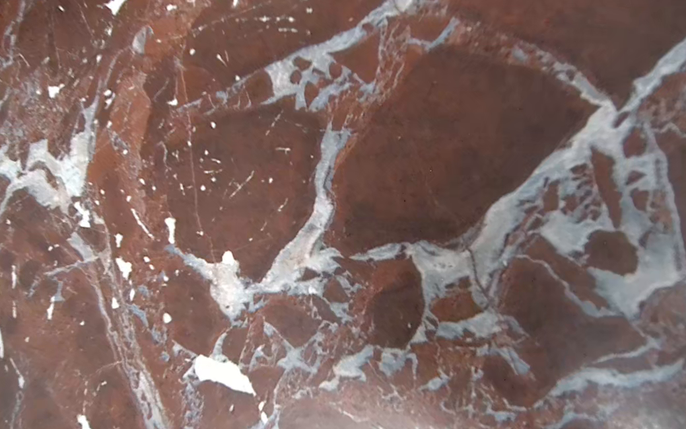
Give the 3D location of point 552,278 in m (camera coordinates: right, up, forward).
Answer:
(0.064, -0.019, 0.142)

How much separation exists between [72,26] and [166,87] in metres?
0.062

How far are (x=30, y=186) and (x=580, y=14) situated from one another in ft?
0.766

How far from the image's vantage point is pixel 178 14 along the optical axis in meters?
0.184

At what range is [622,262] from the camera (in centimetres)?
13.8

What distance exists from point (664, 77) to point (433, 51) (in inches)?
2.65

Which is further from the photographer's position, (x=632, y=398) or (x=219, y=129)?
(x=219, y=129)

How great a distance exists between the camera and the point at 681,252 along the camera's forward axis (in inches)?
5.27

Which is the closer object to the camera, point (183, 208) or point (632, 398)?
point (632, 398)

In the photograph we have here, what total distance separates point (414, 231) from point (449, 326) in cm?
3.1

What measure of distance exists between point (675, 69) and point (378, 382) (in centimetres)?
12.7

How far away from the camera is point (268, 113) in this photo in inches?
6.73

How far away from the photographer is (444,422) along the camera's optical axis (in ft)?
0.489

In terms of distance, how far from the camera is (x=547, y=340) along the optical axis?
14.2cm

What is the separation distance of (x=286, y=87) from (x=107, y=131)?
0.283ft

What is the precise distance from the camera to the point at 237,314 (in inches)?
6.74

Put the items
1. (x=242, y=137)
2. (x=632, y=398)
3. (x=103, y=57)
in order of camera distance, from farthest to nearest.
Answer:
(x=103, y=57) → (x=242, y=137) → (x=632, y=398)

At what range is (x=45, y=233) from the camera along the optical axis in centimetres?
19.9

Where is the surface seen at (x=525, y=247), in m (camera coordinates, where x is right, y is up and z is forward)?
(0.057, -0.010, 0.145)

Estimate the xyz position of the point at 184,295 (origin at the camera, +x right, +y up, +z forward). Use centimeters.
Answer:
(-6.5, -3.1, 17.8)

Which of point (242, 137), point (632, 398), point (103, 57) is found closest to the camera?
point (632, 398)

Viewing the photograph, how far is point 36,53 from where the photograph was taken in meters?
0.205

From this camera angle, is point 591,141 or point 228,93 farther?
point 228,93
